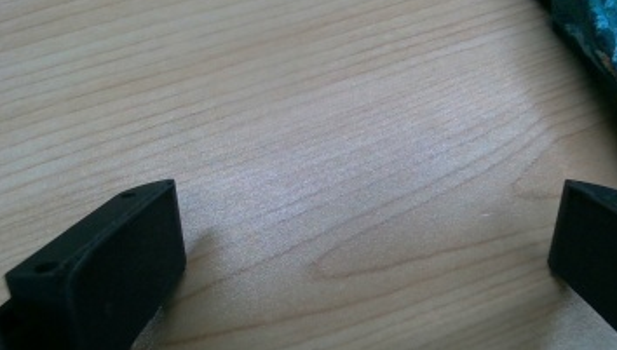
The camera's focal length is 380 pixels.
**Quick one: depth of the spot at (354,319)? Write numbers in words.**
Four inches.

**Estimate how far from the lens the spot at (305,225) is. Write numbers in words.**
Four inches.

**How far does the camera sit from the spot at (412,310)? Write numbers in words.**
Four inches.

**What distance is there between the spot at (68,96) and the spot at (354,319)? Write numbers in words.**
Four inches.

**In this image, is the spot at (211,222) over 1.9 inches away from the camera?**
Yep.

**The spot at (211,222) to the spot at (291,171), how far? Write numbers in words.**
One inch.

**Distance from camera to the spot at (173,164): does it exceed 6.9 inches?**
Nope.

